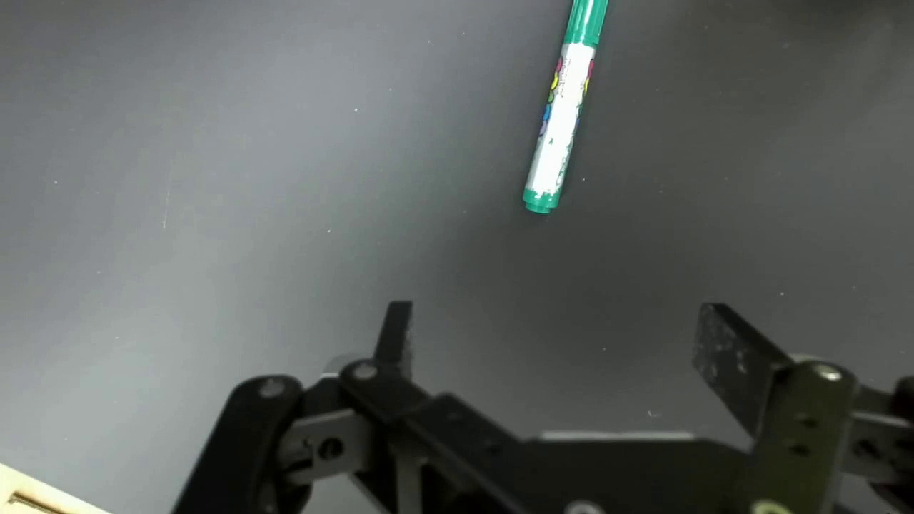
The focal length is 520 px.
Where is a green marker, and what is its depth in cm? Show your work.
Pixel: (562, 121)
Endpoints: (548, 100), (582, 109)
Size in pixels = sqrt((582 - 548)^2 + (109 - 100)^2) = 35 px
Actual size: about 1.8 cm
Distance from the camera = focal length * actual size / size in pixels = 520 * 1.8 / 35 = 26.7 cm
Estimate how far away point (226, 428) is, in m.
0.096
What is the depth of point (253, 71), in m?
0.274
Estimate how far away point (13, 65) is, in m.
0.272
